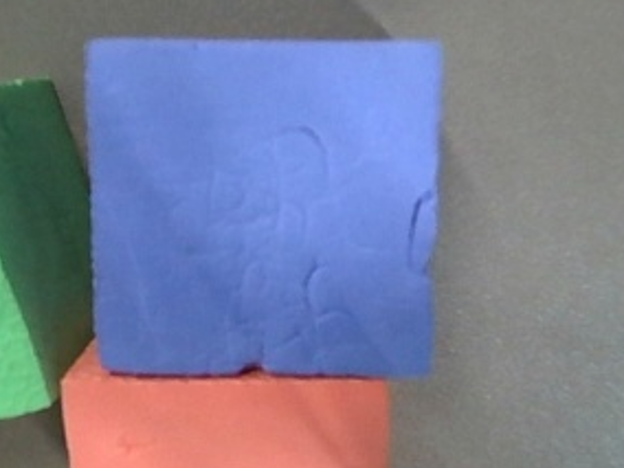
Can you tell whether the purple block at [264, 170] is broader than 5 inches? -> No
